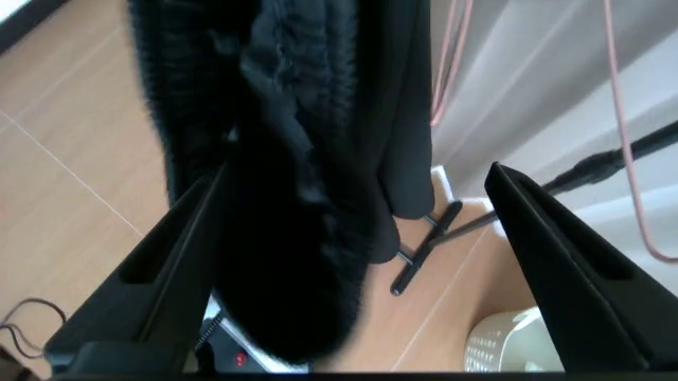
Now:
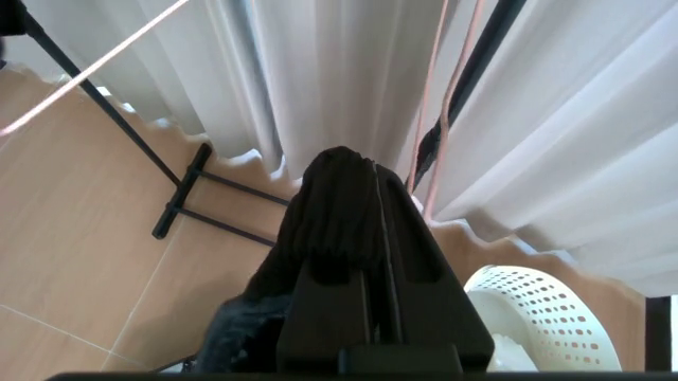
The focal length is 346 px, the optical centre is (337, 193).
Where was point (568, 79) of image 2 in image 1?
out of view
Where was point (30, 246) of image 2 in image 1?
[116, 140]
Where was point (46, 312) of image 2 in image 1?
[118, 204]
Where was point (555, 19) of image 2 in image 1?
out of view
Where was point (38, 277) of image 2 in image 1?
[117, 171]
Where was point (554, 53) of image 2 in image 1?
out of view
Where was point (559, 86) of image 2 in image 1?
out of view
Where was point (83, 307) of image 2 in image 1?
[149, 210]
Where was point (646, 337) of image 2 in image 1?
out of view
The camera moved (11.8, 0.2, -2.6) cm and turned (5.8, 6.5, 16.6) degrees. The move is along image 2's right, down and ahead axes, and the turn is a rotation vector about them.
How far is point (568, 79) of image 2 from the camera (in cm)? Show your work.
Same point in image 1: out of view, so can't triangulate
Depth ≈ 56.6 cm
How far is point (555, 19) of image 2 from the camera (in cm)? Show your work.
Same point in image 1: out of view, so can't triangulate
Depth ≈ 51.5 cm
